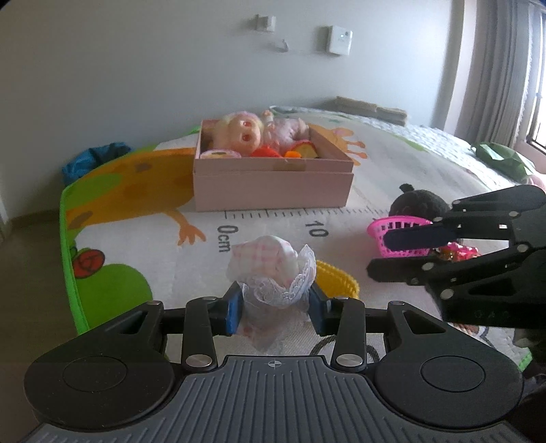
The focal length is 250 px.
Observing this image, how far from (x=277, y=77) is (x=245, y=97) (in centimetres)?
18.7

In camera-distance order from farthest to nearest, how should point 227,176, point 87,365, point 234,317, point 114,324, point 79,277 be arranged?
point 227,176 > point 79,277 > point 234,317 > point 114,324 > point 87,365

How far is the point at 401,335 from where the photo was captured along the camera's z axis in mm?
66

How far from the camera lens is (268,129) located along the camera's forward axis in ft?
1.266

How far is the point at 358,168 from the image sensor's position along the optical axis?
476 millimetres

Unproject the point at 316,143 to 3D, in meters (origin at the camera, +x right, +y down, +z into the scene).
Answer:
(0.067, -0.132, 0.404)

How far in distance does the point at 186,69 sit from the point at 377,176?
93.6cm

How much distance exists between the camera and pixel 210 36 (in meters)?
0.862

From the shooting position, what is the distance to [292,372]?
5.7 centimetres

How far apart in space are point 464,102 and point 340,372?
2556 millimetres

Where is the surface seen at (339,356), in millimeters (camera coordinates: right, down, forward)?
(18, 36, 62)

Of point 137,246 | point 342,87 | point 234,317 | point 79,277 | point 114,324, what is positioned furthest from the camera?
point 342,87

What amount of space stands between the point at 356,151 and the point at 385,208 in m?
0.235

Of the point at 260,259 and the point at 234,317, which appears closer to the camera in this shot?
the point at 234,317

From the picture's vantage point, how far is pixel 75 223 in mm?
253

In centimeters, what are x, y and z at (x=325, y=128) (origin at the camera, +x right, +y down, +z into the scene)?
(12.1, -23.5, 59.2)

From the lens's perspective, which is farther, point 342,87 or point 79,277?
point 342,87

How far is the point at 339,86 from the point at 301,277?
137.1cm

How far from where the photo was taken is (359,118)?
3.452 ft

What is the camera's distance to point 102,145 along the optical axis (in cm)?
93.6

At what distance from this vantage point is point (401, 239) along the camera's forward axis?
0.181m

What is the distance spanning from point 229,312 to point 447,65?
2240mm

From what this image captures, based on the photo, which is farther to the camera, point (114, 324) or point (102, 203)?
point (102, 203)
